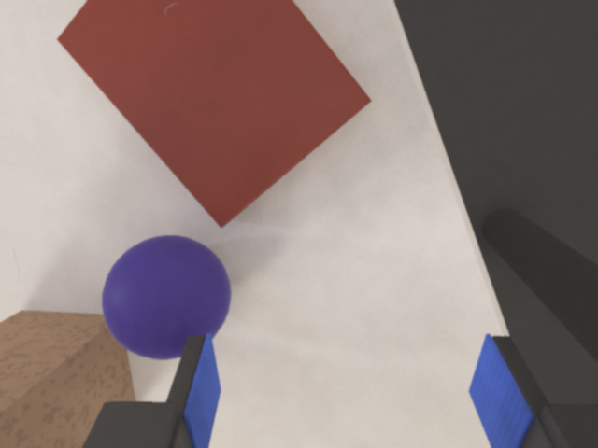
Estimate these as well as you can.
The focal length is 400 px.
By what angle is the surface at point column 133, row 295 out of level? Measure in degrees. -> 24°
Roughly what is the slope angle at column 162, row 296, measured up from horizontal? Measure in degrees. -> 36°
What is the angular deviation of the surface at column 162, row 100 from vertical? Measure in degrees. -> 90°
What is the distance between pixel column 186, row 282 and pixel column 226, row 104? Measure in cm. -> 5.4 cm
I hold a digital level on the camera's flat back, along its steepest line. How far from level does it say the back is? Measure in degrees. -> 18°
